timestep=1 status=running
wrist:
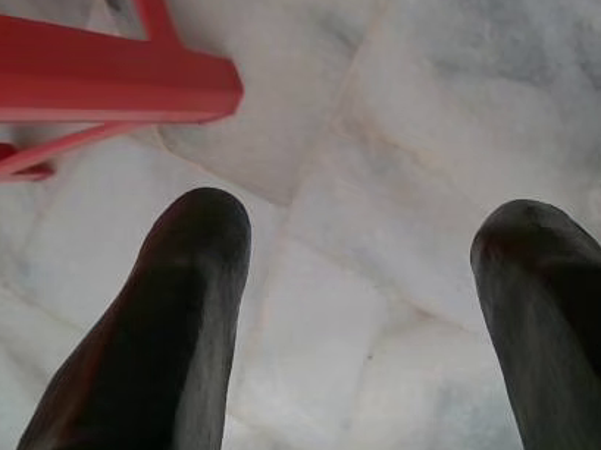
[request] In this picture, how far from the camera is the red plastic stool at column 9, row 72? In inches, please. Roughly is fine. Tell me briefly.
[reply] Depth: 15 inches.
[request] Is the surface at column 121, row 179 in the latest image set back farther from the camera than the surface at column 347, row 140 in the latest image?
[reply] Yes
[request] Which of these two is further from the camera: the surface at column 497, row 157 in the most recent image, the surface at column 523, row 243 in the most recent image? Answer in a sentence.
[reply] That would be the surface at column 497, row 157 in the most recent image.
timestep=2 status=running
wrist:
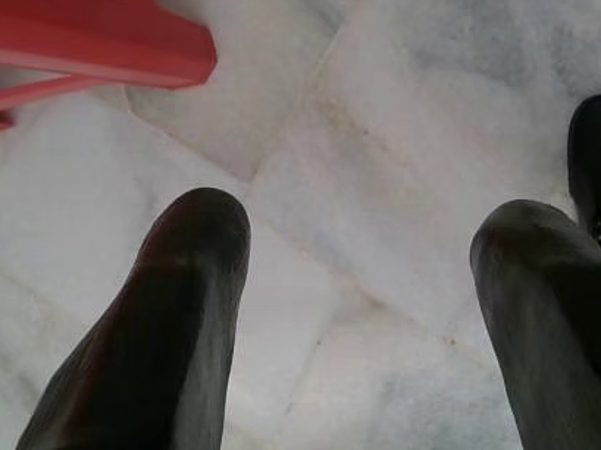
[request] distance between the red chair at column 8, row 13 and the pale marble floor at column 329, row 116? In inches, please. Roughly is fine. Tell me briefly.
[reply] 13 inches or so.
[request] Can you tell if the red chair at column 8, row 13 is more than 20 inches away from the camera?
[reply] No
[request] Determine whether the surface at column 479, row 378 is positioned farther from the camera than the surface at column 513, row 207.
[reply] Yes
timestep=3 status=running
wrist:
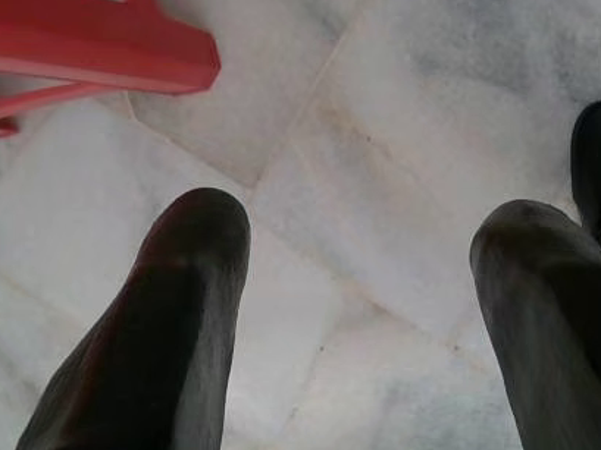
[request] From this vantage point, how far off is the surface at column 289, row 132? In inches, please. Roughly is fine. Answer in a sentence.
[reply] That's 25 inches.
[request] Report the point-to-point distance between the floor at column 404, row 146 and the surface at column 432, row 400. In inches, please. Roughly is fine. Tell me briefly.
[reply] Roughly 11 inches in a straight line.
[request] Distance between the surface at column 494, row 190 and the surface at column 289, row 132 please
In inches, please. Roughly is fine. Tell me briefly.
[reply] About 9 inches, straight-line.
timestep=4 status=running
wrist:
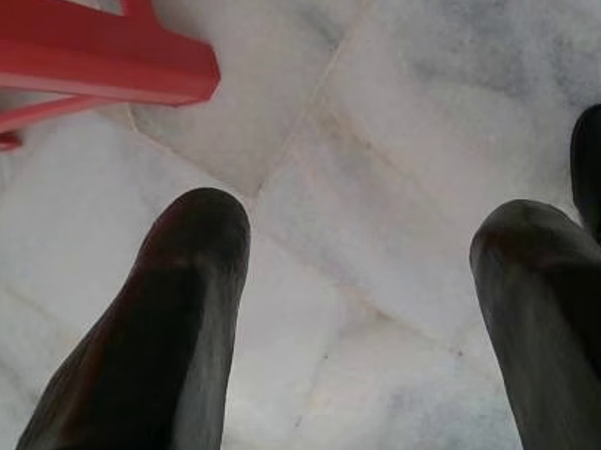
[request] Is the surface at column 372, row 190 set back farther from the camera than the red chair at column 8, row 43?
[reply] Yes
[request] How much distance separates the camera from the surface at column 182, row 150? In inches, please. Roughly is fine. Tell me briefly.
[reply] Close to 27 inches.
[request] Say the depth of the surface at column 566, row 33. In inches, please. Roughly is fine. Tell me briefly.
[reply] 21 inches.
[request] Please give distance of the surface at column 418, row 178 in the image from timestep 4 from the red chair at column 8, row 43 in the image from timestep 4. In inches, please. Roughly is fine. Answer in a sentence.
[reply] They're about 15 inches apart.
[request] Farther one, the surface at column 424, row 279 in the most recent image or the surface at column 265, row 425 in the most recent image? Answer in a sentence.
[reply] The surface at column 265, row 425 in the most recent image is deeper.
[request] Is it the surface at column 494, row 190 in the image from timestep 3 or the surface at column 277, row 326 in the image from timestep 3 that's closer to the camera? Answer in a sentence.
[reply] The closer one is the surface at column 494, row 190 in the image from timestep 3.
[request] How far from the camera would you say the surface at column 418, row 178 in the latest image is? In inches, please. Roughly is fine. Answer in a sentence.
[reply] The camera is 24 inches from the surface at column 418, row 178 in the latest image.
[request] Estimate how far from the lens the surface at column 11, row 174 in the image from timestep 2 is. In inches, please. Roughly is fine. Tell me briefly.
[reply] 30 inches from the camera.
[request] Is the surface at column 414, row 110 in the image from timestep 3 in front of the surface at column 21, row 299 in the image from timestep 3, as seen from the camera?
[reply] Yes
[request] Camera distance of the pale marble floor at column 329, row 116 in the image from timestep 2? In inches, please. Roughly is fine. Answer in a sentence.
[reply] The depth is 24 inches.
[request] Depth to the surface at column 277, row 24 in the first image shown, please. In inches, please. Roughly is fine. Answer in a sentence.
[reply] I'd estimate 25 inches.
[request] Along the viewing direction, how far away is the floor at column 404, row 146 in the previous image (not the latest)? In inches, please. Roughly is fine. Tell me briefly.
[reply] Depth: 24 inches.
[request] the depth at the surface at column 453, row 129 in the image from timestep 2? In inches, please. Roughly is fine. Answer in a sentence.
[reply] I'd say 23 inches.
